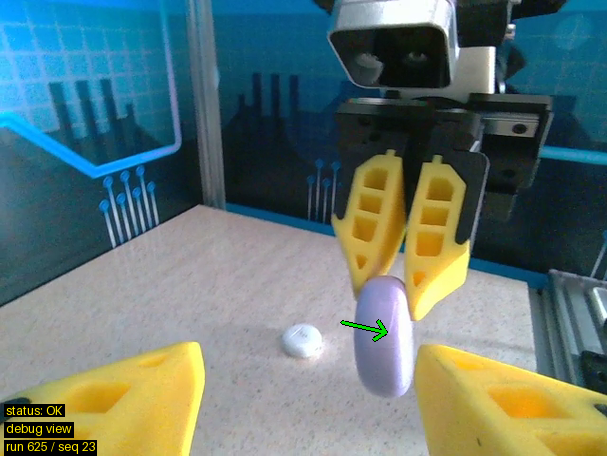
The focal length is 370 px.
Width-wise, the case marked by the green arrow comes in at 2.2 centimeters.
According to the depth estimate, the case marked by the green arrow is 13.4 centimeters from the camera.
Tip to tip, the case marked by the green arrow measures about 4.5 centimeters.
